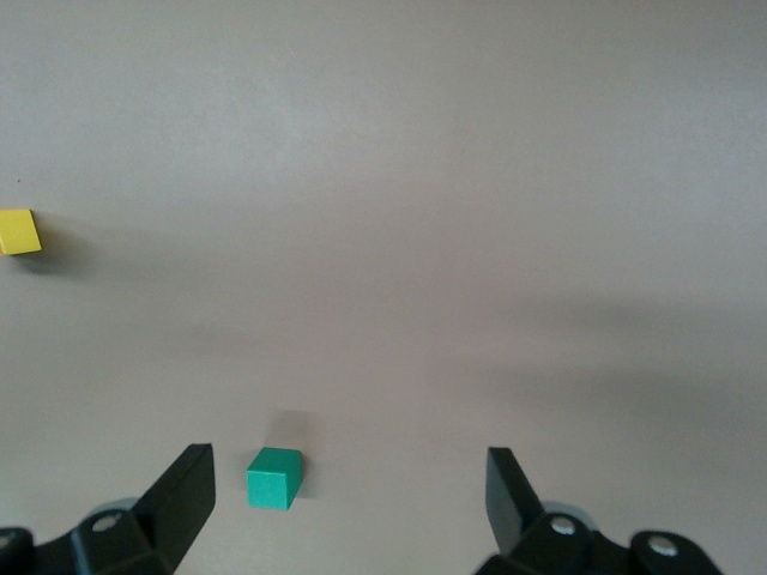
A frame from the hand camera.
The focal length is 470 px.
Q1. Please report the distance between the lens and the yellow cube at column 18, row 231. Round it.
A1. 53 cm.

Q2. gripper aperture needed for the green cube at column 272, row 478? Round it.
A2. 7 cm.

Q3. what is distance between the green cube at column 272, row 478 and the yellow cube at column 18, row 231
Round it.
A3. 41 cm.

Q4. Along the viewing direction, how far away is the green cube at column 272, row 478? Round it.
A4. 52 cm.

